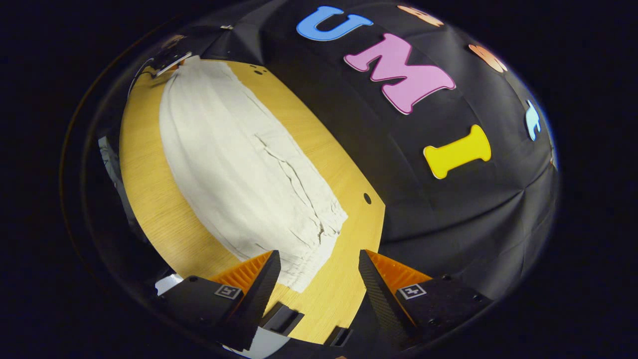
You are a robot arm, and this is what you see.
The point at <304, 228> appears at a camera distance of 0.320 m.
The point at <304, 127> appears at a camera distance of 0.604 m.
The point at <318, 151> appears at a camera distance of 0.574 m.
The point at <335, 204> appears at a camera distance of 0.452 m.
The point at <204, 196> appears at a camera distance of 0.204 m.
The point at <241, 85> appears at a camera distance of 0.455 m.
